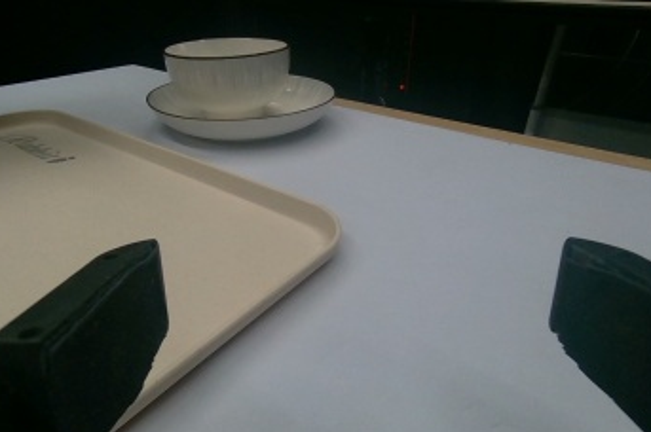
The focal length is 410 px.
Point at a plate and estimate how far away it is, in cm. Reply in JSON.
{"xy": [304, 95], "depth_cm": 43.0}
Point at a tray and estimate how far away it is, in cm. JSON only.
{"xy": [44, 190], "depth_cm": 28.1}
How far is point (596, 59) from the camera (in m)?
1.294
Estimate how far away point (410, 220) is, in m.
0.259
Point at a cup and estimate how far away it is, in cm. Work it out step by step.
Location: (230, 71)
Edge pixels: (171, 78), (287, 78)
Size in the image = 287 − 171 = 116 px
True size ≈ 10.1 cm
Depth = focal length × true size ÷ size in the image = 410 × 10.1 ÷ 116 = 35.7 cm
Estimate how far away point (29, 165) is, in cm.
31.4
